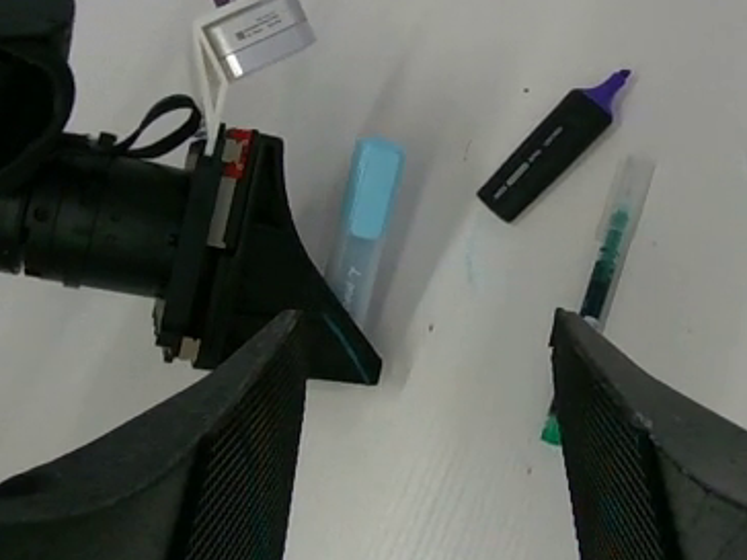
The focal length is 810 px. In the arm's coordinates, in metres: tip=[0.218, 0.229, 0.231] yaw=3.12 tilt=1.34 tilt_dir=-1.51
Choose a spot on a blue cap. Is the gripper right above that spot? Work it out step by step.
Blue cap: at (378, 158)
Going straight down, the gripper lands at: (589, 492)
Error right in the image: about -0.074 m
Error up in the image: about 0.139 m
Image right, in the arm's axes = (cos(yaw), sin(yaw)) = (cos(3.12), sin(3.12)) = (-1.000, 0.022)
Image up, in the arm's axes = (-sin(yaw), cos(yaw)) = (-0.022, -1.000)
Move = error right * image right + error up * image up = -0.074 * (-1.000, 0.022) + 0.139 * (-0.022, -1.000) = (0.071, -0.141) m
Target = tip + move = (0.218, 0.229) + (0.071, -0.141) = (0.289, 0.088) m
Length of the move = sqrt(0.071^2 + (-0.141)^2) = 0.158 m
Lined up (within 0.02 m)? 0.158 >= 0.02, so no
